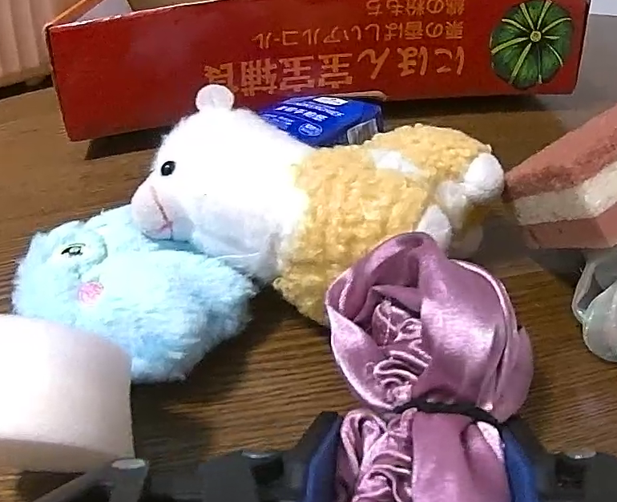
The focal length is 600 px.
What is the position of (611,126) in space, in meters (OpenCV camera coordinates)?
(0.097, -0.042, 0.175)

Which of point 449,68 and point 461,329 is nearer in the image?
point 461,329

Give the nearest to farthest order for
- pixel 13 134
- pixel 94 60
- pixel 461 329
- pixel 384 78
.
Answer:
1. pixel 461 329
2. pixel 94 60
3. pixel 384 78
4. pixel 13 134

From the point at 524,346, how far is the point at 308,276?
0.073m

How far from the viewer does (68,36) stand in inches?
11.68

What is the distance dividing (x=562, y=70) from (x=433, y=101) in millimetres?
87

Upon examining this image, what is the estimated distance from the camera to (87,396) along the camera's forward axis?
0.447 feet

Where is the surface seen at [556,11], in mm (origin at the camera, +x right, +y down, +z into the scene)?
(146, -150, 325)

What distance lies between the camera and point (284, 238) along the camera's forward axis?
0.615 feet

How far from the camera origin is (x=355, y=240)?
0.178m

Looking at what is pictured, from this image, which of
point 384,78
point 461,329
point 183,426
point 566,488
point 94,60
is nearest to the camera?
point 566,488

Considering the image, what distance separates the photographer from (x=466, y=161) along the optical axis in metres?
0.212

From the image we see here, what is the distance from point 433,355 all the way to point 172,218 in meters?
0.114

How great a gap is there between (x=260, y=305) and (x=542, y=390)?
108 millimetres

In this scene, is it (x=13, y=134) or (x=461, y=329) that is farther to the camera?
(x=13, y=134)

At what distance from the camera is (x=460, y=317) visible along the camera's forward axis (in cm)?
13.3

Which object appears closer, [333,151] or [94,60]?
[333,151]

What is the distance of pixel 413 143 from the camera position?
217mm

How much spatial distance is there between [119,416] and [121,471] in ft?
0.179

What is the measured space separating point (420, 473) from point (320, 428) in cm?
2.4

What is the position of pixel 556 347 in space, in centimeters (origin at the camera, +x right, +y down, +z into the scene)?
(8.7, 3.4, 19.7)

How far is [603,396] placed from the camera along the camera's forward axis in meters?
0.178

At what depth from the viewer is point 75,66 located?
0.307 metres
